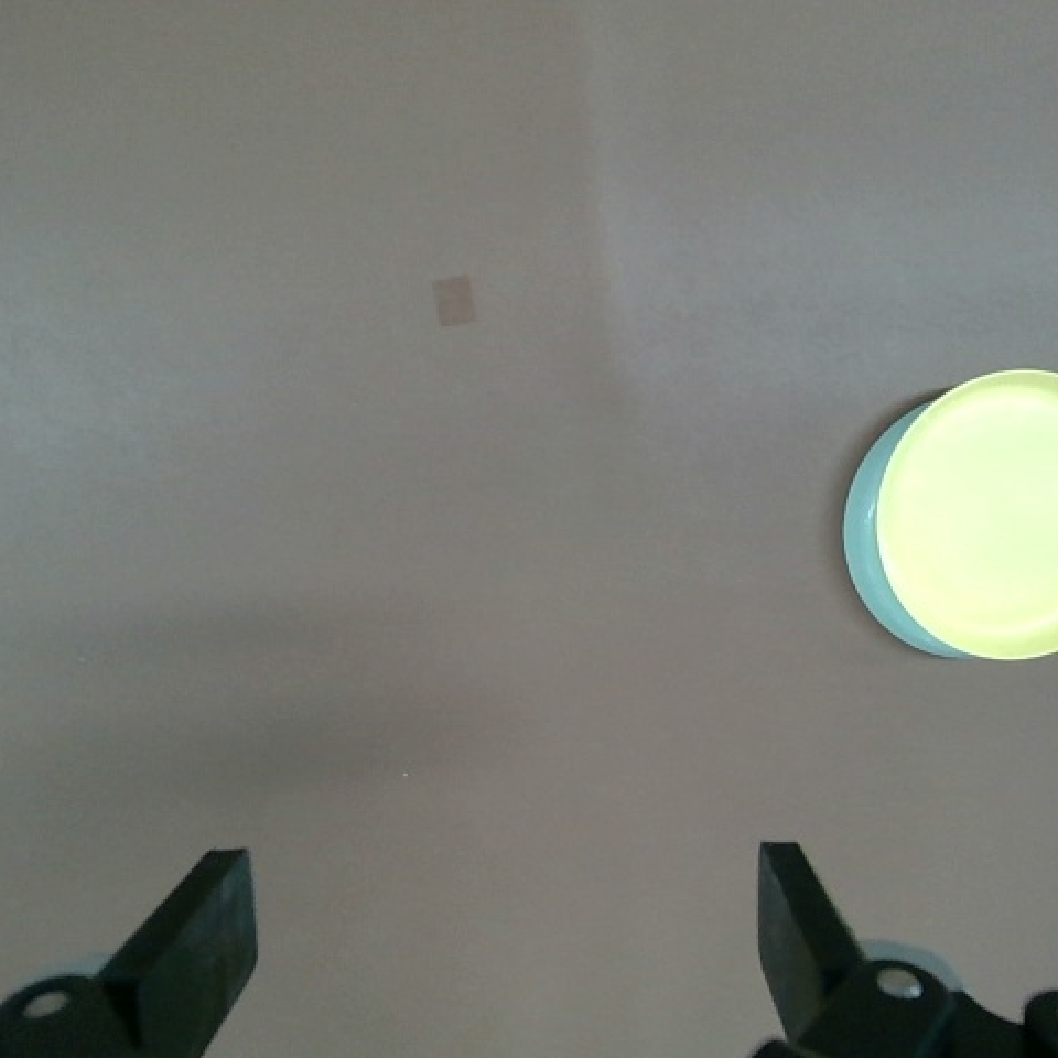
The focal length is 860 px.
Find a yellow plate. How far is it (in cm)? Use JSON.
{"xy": [1021, 497], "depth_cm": 55.0}
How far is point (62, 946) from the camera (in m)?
0.587
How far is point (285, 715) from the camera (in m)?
0.574
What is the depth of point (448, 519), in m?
0.563
